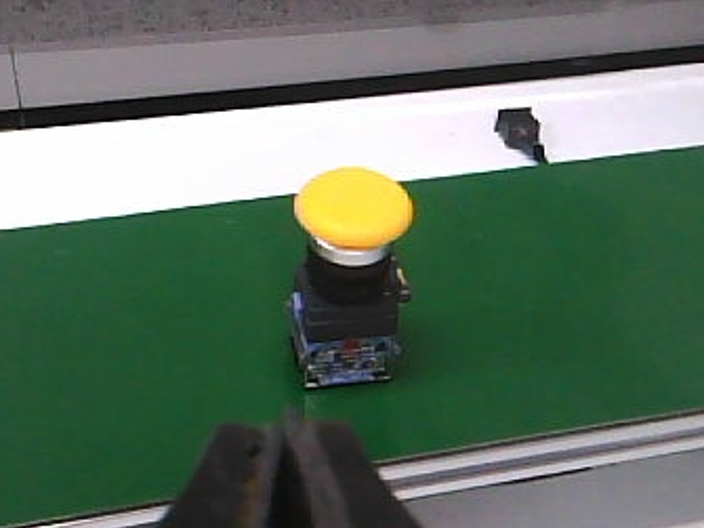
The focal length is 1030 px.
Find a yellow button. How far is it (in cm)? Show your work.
Position in the image: (349, 207)
Endpoints: (295, 208), (412, 208)
Apparent size = 412 - 295 = 117 px
Actual size ~ 3.7 cm
Depth = focal length * actual size / apparent size = 1030 * 3.7 / 117 = 32.6 cm
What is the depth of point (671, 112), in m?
0.640
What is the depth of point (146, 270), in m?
0.414
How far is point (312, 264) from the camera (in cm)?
33.9
